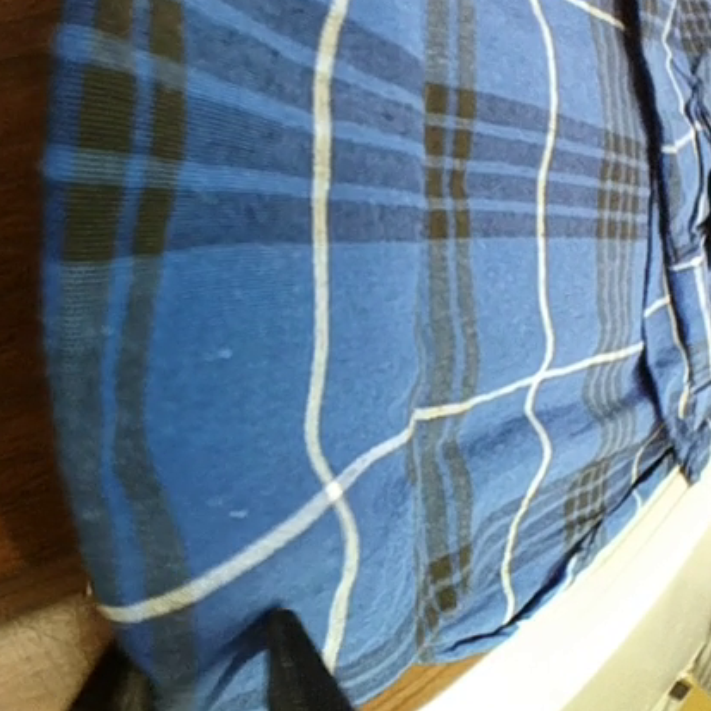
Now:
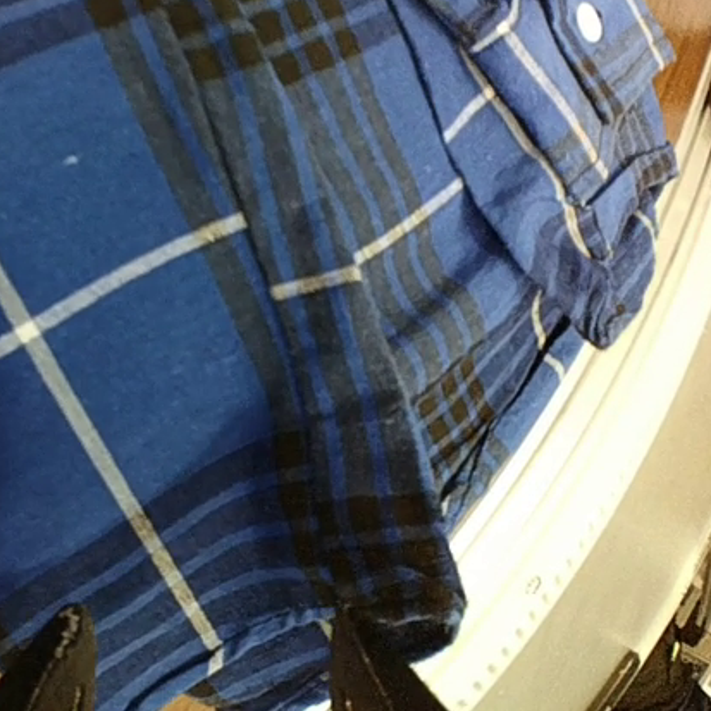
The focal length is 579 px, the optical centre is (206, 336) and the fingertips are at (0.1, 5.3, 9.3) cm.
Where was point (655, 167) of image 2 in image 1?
out of view
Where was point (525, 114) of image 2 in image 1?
[686, 319]
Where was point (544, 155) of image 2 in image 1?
[686, 349]
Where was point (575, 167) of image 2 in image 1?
[700, 363]
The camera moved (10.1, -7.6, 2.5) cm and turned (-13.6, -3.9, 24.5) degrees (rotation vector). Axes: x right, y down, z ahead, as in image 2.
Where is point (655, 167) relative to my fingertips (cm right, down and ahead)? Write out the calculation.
Match in image 1: out of view, so can't triangulate
Estimated depth ≈ 16.9 cm
Right of the camera ≈ 17.2 cm
Down from the camera ≈ -6.4 cm
From the fingertips = (right, down, depth) - fingertips = (17.2, -6.4, 16.9) - (0.1, 5.3, 9.3) = (17.1, -11.7, 7.6) cm
Between the fingers? no
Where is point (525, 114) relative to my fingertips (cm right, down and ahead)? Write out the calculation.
Match in image 1: (686, 319)
Lens distortion: too large to triangulate
Estimated depth ≈ 13.6 cm
Right of the camera ≈ 8.9 cm
Down from the camera ≈ -6.1 cm
From the fingertips = (right, down, depth) - fingertips = (8.9, -6.1, 13.6) - (0.1, 5.3, 9.3) = (8.8, -11.4, 4.3) cm
Between the fingers? no
